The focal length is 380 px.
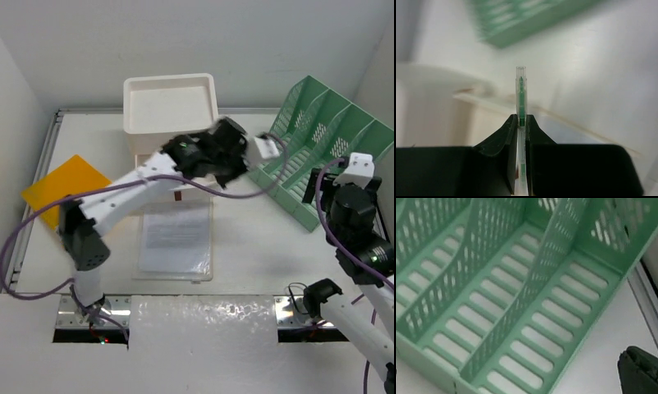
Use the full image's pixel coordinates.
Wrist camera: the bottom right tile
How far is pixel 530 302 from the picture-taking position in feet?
1.560

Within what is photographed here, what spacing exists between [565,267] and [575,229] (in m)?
0.071

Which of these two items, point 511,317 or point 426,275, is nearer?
point 511,317

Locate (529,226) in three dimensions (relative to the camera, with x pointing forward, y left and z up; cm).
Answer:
(53.5, -0.2, 9.7)

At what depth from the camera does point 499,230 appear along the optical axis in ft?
1.559

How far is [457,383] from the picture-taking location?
351 mm

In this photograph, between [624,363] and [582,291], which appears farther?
[582,291]

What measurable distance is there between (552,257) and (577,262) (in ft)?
0.313

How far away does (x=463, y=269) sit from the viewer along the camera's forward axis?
1.459 ft

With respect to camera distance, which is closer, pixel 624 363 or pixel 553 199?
pixel 624 363

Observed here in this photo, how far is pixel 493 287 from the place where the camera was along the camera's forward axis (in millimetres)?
488

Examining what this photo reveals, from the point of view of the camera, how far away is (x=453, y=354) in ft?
1.439

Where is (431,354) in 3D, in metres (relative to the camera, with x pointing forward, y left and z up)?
(0.435, 0.112, -0.067)

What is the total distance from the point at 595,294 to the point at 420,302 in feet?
0.758

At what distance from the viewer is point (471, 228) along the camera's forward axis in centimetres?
38.9

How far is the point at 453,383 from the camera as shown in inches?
14.30

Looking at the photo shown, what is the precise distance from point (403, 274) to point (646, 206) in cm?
29.8
